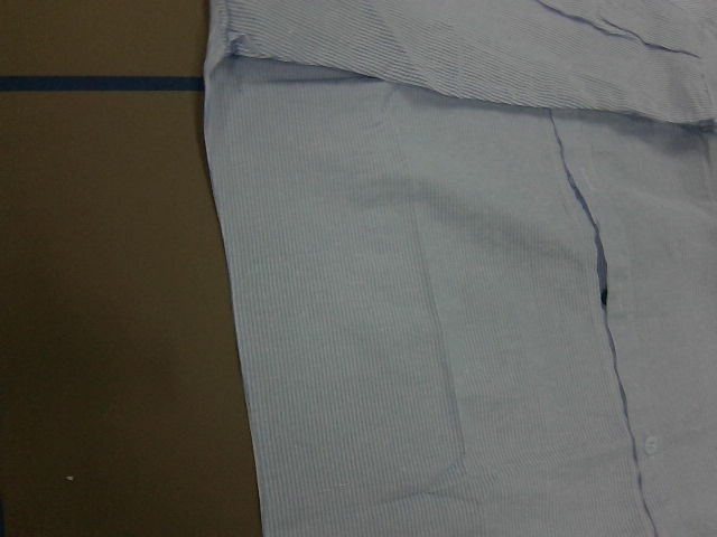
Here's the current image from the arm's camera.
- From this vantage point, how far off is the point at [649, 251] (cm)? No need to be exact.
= 39
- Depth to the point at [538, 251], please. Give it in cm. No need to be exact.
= 36
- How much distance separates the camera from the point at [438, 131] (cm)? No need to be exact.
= 35
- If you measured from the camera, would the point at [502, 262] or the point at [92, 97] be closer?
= point at [92, 97]
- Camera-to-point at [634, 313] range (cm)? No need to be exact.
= 37
